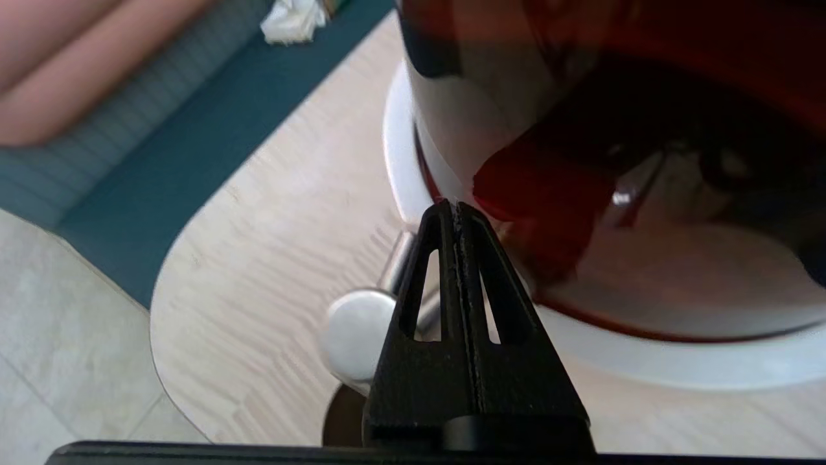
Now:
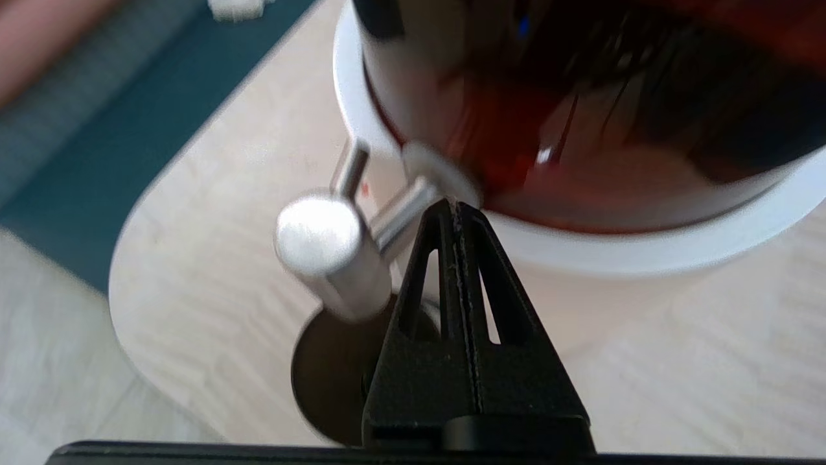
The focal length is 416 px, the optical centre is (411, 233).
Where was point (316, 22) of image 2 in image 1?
[364, 56]
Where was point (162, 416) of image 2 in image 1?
[190, 427]
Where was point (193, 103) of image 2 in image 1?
[241, 125]
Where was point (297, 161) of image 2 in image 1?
[338, 194]
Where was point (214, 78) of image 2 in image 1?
[263, 102]
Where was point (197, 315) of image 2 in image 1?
[231, 346]
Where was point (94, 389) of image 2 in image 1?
[129, 394]
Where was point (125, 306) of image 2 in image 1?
[163, 331]
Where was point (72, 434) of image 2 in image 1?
[106, 436]
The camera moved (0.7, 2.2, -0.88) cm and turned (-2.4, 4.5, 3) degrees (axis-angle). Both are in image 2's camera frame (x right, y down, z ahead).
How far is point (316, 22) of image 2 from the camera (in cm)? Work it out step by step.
Same point in image 1: (364, 56)
Lens distortion: small
With the camera's turn undone = (364, 56) rotated by (2.4, -4.5, -3) degrees = (319, 36)
Shift in y = 36 - 22 = 14 px
Pixels from centre = 36 - 233 = -197 px
Depth = (focal length · move down - pixels from centre · move ahead) / shift = (416 · 2.2 - (-197) · (-0.88)) / 14 = (915.2 - 173.36) / 14 = 741.84 / 14 = 53.0 cm
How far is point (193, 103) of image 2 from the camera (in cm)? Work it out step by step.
Same point in image 1: (241, 125)
Lens distortion: small
With the camera's turn undone = (241, 125) rotated by (2.4, -4.5, -3) degrees = (193, 112)
Shift in y = 112 - 103 = 9 px, too small to triangulate
Depth by eye ≈ 85.8 cm
